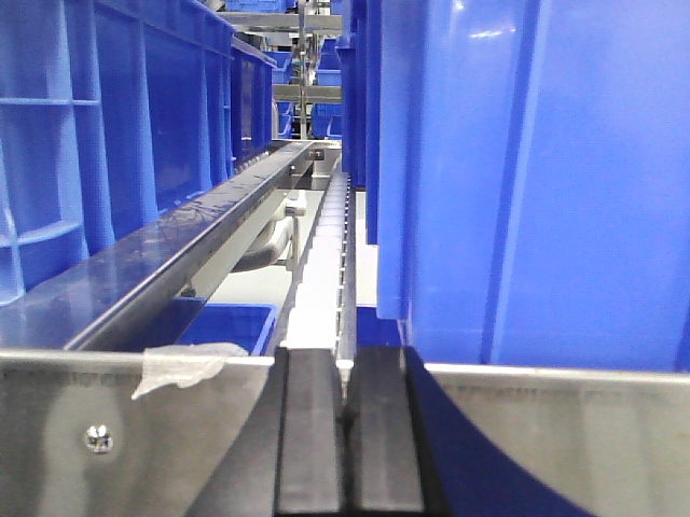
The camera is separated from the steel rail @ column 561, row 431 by 7.1 in.
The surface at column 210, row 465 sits 7.5 in from the camera.
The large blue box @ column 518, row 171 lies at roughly 6.8 in from the camera.
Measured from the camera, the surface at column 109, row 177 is 10.7 in away.
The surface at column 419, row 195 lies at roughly 7.2 in from the camera.
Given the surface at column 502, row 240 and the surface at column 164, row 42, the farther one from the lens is the surface at column 164, row 42.
